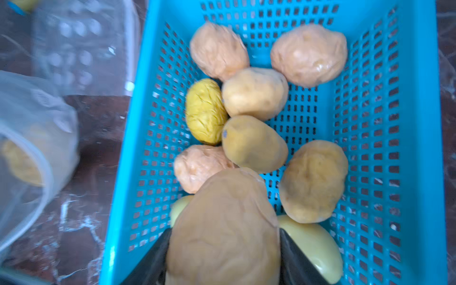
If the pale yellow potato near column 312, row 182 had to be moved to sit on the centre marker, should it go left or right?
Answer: left
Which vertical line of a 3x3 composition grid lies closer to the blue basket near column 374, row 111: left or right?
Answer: right
